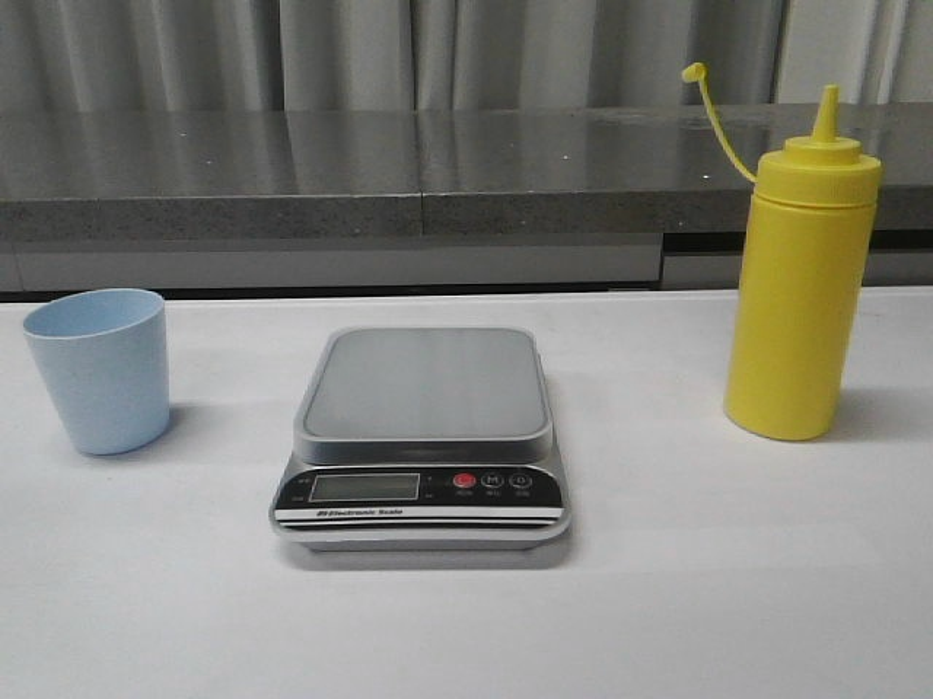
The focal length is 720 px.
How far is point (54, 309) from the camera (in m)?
0.430
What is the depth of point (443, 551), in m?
0.348
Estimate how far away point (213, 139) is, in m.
1.251
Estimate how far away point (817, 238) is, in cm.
38.5
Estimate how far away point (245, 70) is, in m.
1.250
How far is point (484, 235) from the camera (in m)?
0.650
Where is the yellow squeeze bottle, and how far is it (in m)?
(805, 248), 0.389 m
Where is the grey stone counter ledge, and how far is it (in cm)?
(544, 171), 129.1 cm
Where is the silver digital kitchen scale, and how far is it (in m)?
(407, 439), 0.378 m
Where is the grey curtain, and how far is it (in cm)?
(59, 57), 125.7 cm
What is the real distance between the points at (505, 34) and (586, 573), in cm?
106.3
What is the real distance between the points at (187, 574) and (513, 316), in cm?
35.6
